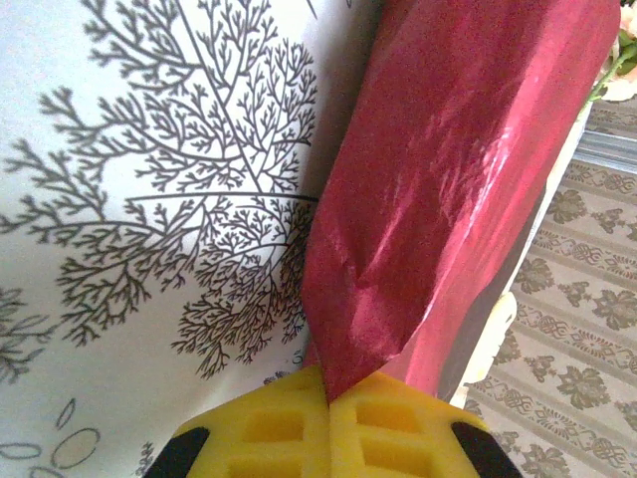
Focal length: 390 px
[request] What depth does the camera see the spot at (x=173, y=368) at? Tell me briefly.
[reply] Somewhere near 7.5 cm.
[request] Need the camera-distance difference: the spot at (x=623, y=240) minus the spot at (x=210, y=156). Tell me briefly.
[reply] Roughly 58.7 cm.
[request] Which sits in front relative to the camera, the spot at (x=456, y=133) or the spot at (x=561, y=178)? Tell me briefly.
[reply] Looks like the spot at (x=456, y=133).
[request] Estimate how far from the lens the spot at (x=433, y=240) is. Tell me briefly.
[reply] Roughly 7.0 cm from the viewpoint.
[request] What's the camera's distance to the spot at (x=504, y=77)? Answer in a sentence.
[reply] That's 6.5 cm.
